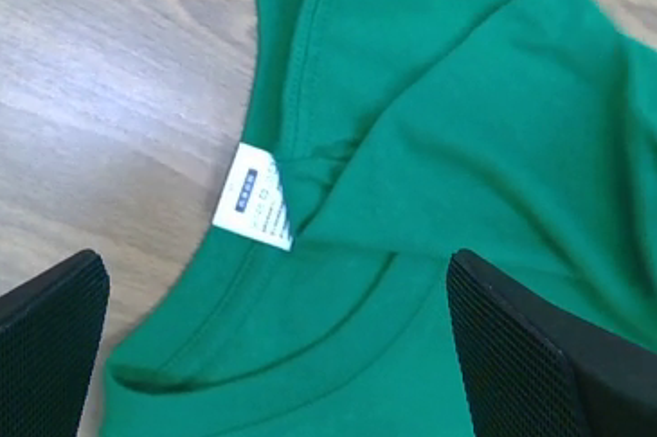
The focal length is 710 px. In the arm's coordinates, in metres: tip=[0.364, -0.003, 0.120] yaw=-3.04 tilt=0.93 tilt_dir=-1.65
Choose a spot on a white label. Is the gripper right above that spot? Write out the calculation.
White label: at (251, 207)
Going straight down, the gripper lands at: (215, 231)
Offset right in the picture ≈ 0.012 m
Offset up in the picture ≈ 0.009 m
Picture right, in the arm's axes = (cos(yaw), sin(yaw)) = (cos(-3.04), sin(-3.04)) = (-0.995, -0.101)
Picture up, in the arm's axes = (-sin(yaw), cos(yaw)) = (0.101, -0.995)
Move = offset right × picture right + offset up × picture up = 0.012 × (-0.995, -0.101) + 0.009 × (0.101, -0.995) = (-0.011, -0.010) m
New position = tip + move = (0.364, -0.003) + (-0.011, -0.010) = (0.353, -0.013) m
Distance to move = √((-0.011)² + (-0.010)²) = 0.015 m
Lined up (within 0.02 m)? 0.015 < 0.02, so yes
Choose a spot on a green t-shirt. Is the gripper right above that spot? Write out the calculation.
Green t-shirt: at (443, 108)
Going straight down, the gripper lands at: (215, 231)
Offset right in the picture ≈ 0.084 m
Offset up in the picture ≈ 0.045 m
Picture right, in the arm's axes = (cos(yaw), sin(yaw)) = (cos(-3.04), sin(-3.04)) = (-0.995, -0.101)
Picture up, in the arm's axes = (-sin(yaw), cos(yaw)) = (0.101, -0.995)
Move = offset right × picture right + offset up × picture up = 0.084 × (-0.995, -0.101) + 0.045 × (0.101, -0.995) = (-0.079, -0.053) m
New position = tip + move = (0.364, -0.003) + (-0.079, -0.053) = (0.285, -0.056) m
Distance to move = √((-0.079)² + (-0.053)²) = 0.095 m
Lined up (within 0.02 m)? 0.095 ≥ 0.02, so no
